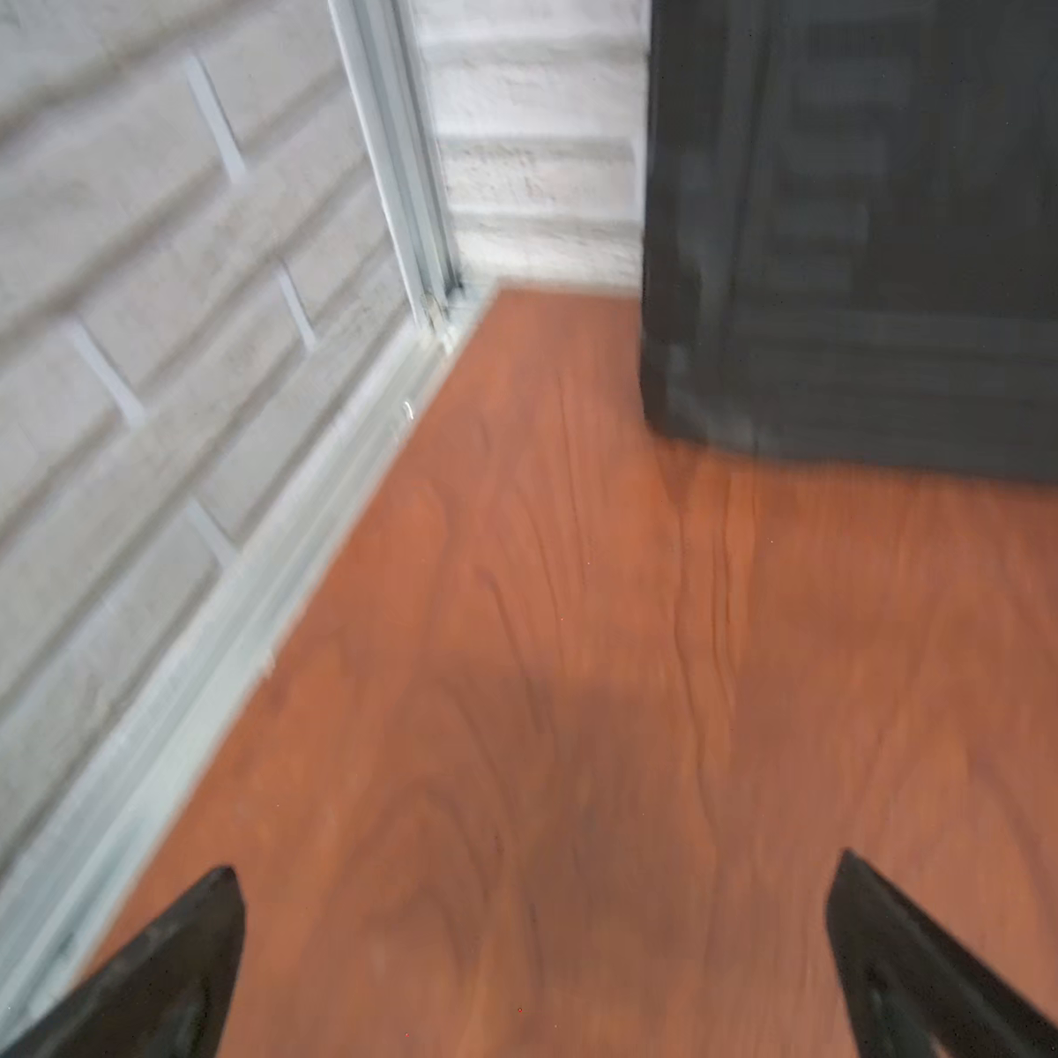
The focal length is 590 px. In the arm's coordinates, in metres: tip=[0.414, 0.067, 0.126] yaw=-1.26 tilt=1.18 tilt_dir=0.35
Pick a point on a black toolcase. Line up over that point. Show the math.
Black toolcase: at (1034, 238)
Going straight down, the gripper lands at: (578, 969)
Error right in the picture ≈ 0.150 m
Error up in the picture ≈ 0.157 m
Picture right, in the arm's axes = (cos(yaw), sin(yaw)) = (cos(-1.26), sin(-1.26)) = (0.306, -0.952)
Picture up, in the arm's axes = (-sin(yaw), cos(yaw)) = (0.952, 0.306)
Move = error right × picture right + error up × picture up = 0.150 × (0.306, -0.952) + 0.157 × (0.952, 0.306) = (0.195, -0.095) m
New position = tip + move = (0.414, 0.067) + (0.195, -0.095) = (0.609, -0.028) m
Distance to move = √(0.195² + (-0.095)²) = 0.217 m
Already lined up (within 0.02 m)? 0.217 ≥ 0.02, so no
